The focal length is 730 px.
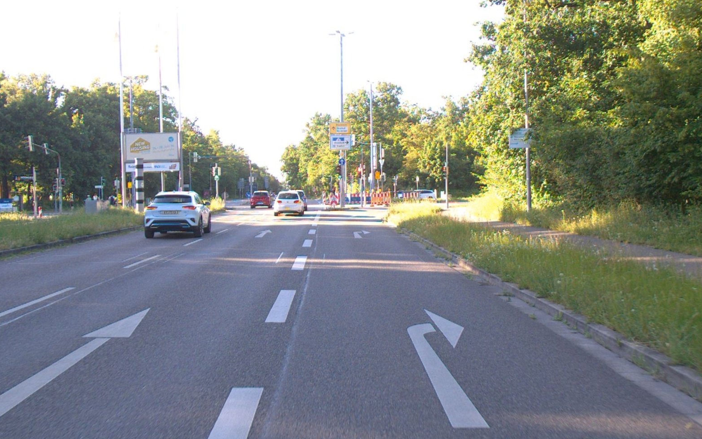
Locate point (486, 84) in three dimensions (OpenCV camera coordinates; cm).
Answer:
(670, -634, 3552)

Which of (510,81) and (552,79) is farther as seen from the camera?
(552,79)

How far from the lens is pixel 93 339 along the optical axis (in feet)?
26.1

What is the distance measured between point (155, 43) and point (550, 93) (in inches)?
1020

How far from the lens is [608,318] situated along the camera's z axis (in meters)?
8.18

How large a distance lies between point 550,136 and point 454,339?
16960 millimetres

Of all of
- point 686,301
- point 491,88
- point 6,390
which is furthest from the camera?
point 491,88

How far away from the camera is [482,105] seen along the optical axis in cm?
3278

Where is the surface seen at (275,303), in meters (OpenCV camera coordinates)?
(-1.09, 1.14, 10.56)

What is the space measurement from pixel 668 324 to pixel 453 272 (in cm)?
778

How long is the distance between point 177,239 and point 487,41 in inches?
729

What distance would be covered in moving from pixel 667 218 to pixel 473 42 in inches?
699

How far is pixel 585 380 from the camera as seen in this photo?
6.29m

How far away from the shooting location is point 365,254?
18.5m

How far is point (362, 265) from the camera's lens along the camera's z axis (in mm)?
15690

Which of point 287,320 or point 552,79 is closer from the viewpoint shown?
point 287,320

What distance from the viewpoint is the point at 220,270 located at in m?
14.7

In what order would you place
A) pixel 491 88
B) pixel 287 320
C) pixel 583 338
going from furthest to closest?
1. pixel 491 88
2. pixel 287 320
3. pixel 583 338

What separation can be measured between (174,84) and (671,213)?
2983cm

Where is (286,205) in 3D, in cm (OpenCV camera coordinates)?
(-395, -84, 4474)

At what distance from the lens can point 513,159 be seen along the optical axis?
30.6 meters

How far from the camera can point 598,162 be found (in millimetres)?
22968
